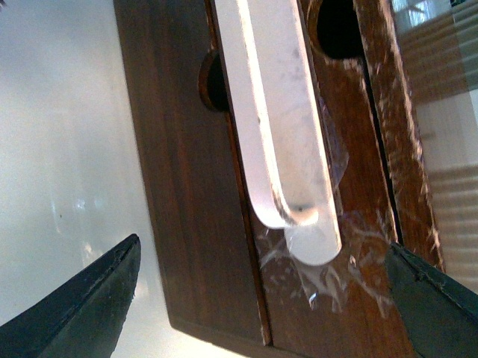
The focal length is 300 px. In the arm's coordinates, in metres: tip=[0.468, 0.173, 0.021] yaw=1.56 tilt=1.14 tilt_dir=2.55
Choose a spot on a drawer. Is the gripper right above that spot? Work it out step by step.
Drawer: at (349, 134)
Spot straight below the gripper: (55, 265)
Offset right in the picture ~ 0.036 m
Offset up in the picture ~ 0.051 m
Picture right, in the arm's axes = (cos(yaw), sin(yaw)) = (cos(1.56), sin(1.56)) = (0.011, 1.000)
Picture up, in the arm's axes = (-sin(yaw), cos(yaw)) = (-1.000, 0.011)
Move = offset right * picture right + offset up * picture up = 0.036 * (0.011, 1.000) + 0.051 * (-1.000, 0.011) = (-0.051, 0.037) m
Goal = tip + move = (0.468, 0.173) + (-0.051, 0.037) = (0.417, 0.210) m
Length of the move = sqrt((-0.051)**2 + 0.037**2) = 0.063 m
Lined up (within 0.02 m)? 0.063 >= 0.02, so no
